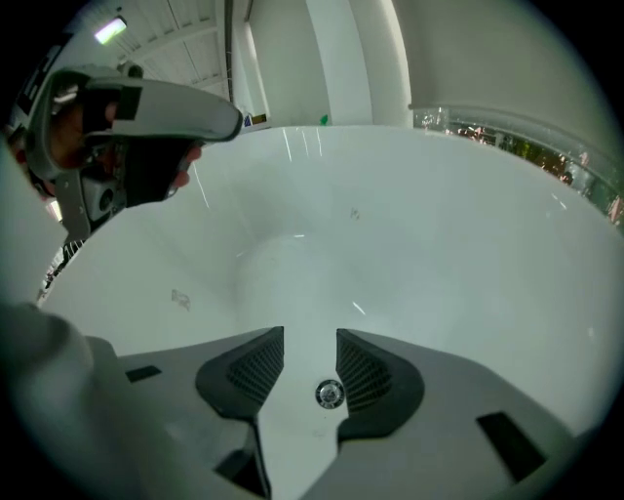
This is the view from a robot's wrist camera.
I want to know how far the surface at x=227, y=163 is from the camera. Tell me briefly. Close to 20.7 inches.
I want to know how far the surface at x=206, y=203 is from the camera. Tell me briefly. Close to 20.2 inches.
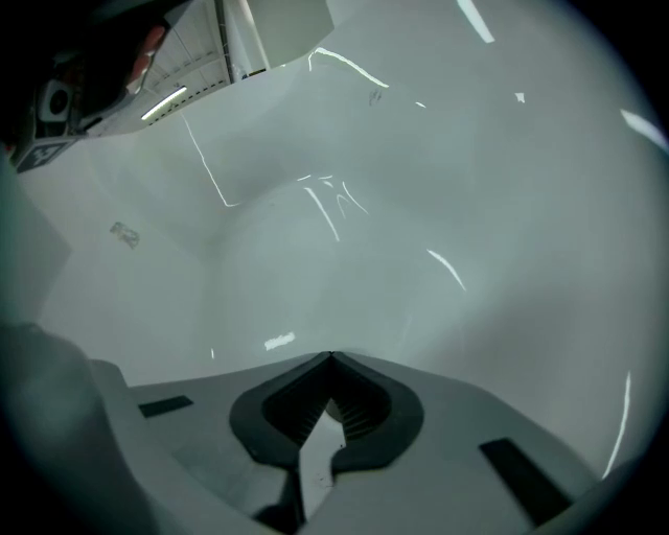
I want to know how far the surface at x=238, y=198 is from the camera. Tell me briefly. Close to 17.2 inches.
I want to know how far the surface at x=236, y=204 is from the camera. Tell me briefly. Close to 17.1 inches.
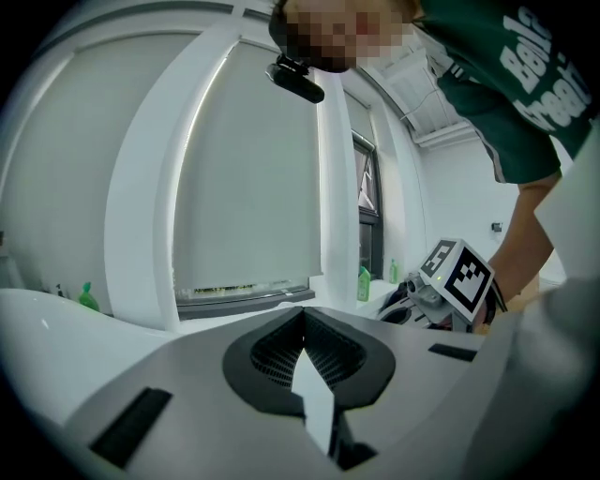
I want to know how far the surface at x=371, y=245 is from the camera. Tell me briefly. Close to 53.2 inches.
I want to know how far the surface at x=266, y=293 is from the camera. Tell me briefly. Close to 32.4 inches.
